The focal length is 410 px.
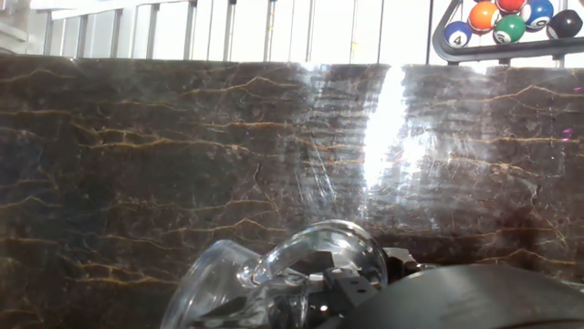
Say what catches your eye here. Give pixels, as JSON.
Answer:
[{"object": "tumbler", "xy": [292, 269]}]

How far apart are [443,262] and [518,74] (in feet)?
0.602

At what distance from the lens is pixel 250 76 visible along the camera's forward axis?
430 millimetres

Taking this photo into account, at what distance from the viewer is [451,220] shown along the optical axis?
0.380 meters

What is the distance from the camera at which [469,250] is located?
0.375 meters

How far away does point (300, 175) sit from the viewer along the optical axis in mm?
411

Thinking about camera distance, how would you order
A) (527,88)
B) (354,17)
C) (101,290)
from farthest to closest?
(101,290), (354,17), (527,88)

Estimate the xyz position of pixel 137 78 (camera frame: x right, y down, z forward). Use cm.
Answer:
(-17.7, -9.8, 45.7)

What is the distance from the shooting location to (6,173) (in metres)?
0.485

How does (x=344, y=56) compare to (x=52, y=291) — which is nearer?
(x=344, y=56)

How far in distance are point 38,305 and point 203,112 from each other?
0.287 metres

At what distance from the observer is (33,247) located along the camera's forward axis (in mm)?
471

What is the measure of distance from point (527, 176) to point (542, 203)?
2.6cm

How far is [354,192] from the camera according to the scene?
39.9 centimetres

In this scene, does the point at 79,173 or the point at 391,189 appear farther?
the point at 79,173

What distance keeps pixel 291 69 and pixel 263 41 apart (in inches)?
1.76

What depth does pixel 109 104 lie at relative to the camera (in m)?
0.462

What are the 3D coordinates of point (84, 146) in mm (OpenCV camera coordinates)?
(-239, -23, 465)
